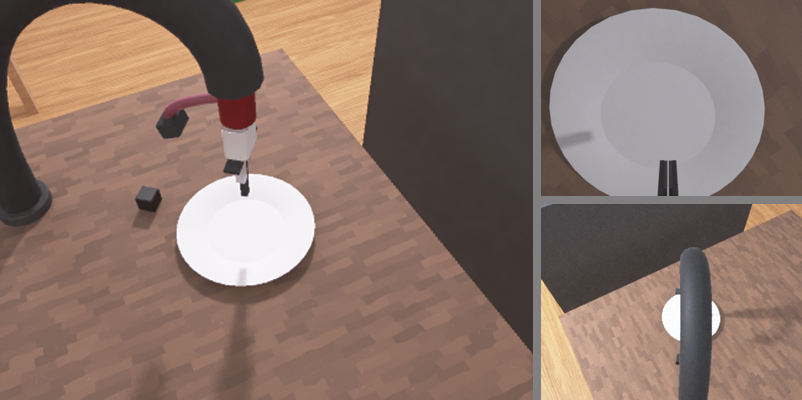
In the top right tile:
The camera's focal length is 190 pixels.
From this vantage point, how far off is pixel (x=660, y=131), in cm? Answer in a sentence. I'd estimate 20.2 centimeters.
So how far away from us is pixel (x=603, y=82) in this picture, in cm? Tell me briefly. Maybe 18.4 centimeters.
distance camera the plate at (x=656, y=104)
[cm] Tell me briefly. Maybe 19.3 centimeters.
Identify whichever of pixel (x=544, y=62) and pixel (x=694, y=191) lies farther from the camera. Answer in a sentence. That's pixel (x=694, y=191).
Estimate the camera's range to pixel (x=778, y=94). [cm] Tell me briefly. About 19.2 centimeters.
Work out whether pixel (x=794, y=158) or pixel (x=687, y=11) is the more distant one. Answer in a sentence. It would be pixel (x=794, y=158).
